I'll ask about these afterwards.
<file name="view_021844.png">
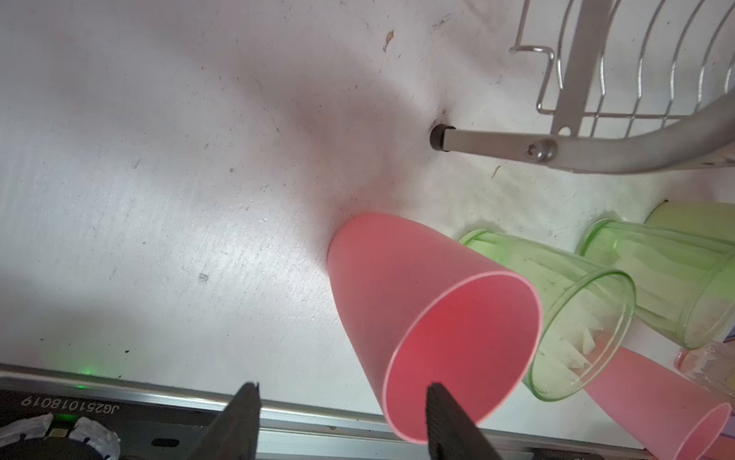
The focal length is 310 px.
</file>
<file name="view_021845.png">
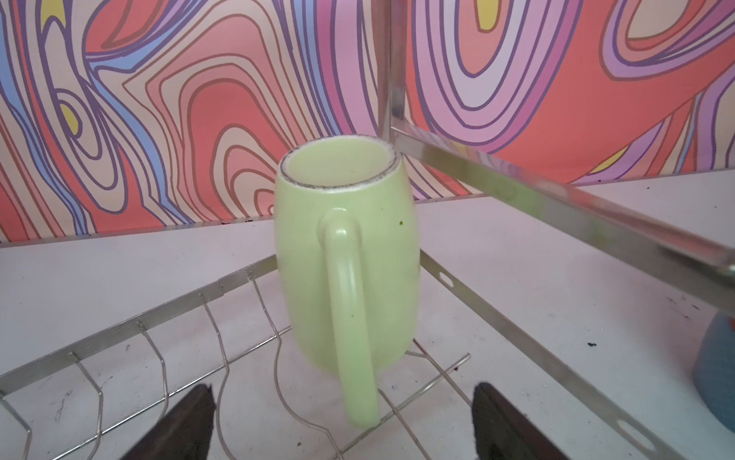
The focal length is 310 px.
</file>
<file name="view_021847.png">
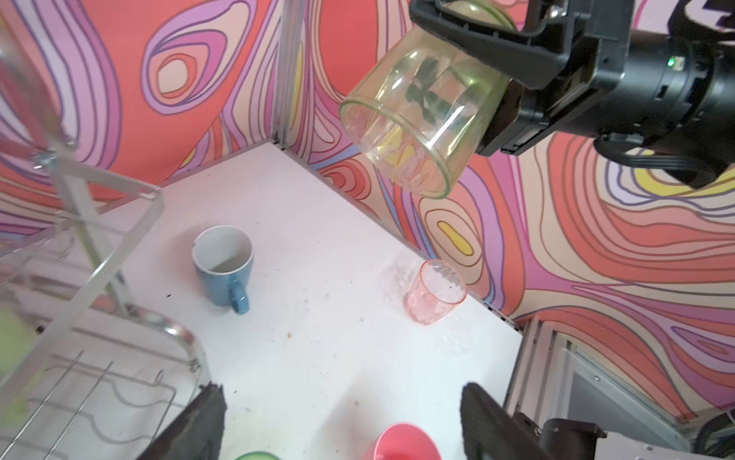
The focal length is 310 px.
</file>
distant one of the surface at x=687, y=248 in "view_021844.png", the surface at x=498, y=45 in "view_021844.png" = surface at x=687, y=248 in "view_021844.png"
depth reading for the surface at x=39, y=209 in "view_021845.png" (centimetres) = 38
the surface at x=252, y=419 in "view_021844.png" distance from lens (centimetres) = 8
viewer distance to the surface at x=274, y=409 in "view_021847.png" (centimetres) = 41
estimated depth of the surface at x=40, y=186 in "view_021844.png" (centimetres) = 13
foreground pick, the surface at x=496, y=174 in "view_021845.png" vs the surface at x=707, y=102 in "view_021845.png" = surface at x=496, y=174 in "view_021845.png"
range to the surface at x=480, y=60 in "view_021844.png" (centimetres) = 21
